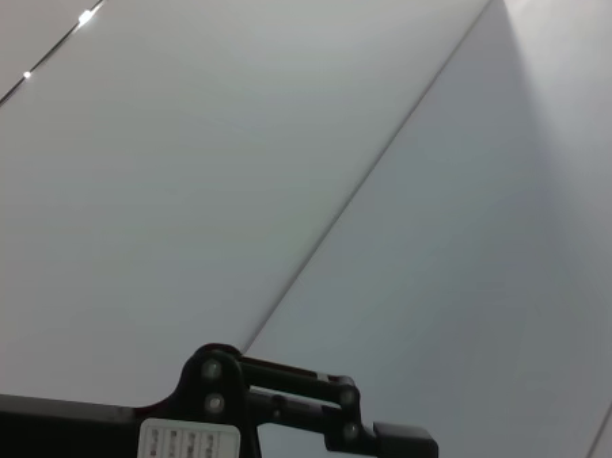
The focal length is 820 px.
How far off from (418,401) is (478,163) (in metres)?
0.29

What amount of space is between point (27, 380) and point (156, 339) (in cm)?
13.3

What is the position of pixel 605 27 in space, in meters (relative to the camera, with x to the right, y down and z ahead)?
(0.325, -0.220, 0.911)

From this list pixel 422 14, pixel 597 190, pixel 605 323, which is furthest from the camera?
pixel 422 14

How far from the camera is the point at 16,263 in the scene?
29.60 inches

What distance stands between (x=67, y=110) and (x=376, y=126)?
1.256 feet

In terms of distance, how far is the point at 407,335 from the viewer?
76.6 centimetres

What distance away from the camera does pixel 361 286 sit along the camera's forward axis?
85.2 cm

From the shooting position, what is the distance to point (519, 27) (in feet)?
3.34

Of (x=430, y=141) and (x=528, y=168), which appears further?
(x=430, y=141)

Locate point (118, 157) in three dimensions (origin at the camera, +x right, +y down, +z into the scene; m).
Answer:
(-0.189, -0.072, 0.824)

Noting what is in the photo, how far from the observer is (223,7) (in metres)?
0.91

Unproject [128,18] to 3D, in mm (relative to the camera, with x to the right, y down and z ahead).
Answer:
(-184, -219, 844)

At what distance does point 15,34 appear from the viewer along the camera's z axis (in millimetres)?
769

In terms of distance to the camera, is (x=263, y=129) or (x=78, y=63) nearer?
(x=78, y=63)

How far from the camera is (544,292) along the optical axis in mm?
706

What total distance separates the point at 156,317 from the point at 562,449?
16.39 inches

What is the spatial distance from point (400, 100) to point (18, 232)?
1.642ft

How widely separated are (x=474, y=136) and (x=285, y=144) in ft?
0.69

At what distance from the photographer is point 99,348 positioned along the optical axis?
0.80 meters

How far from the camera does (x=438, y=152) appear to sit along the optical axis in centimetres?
93.4

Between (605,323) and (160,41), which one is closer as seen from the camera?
(605,323)

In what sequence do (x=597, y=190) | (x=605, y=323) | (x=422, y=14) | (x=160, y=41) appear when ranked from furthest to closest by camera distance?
(x=422, y=14) > (x=160, y=41) > (x=597, y=190) > (x=605, y=323)
